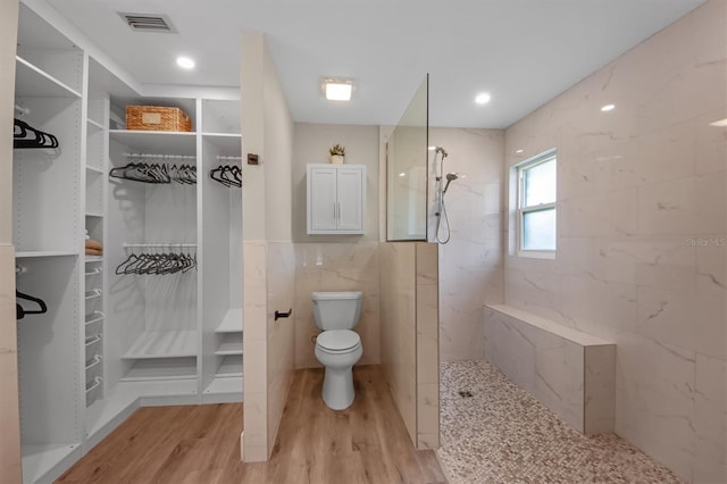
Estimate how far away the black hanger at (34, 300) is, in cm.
138.5
